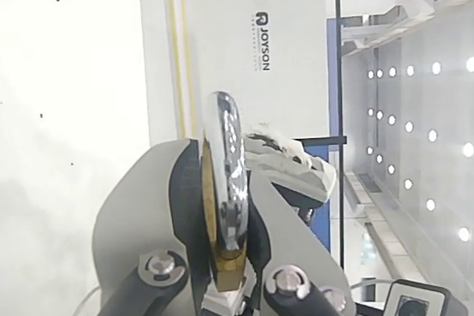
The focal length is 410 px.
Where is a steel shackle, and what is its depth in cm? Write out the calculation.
Pixel: (226, 134)
Endpoints: (222, 91), (229, 292)
Apparent span = √((229 − 222)² + (292 − 91)²) = 201 px
Physical span ≈ 5.6 cm
Depth = focal length × physical span / apparent span = 410 × 5.6 / 201 = 11.4 cm
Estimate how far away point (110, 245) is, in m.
0.10
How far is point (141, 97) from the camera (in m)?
0.51
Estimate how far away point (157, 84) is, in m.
2.62
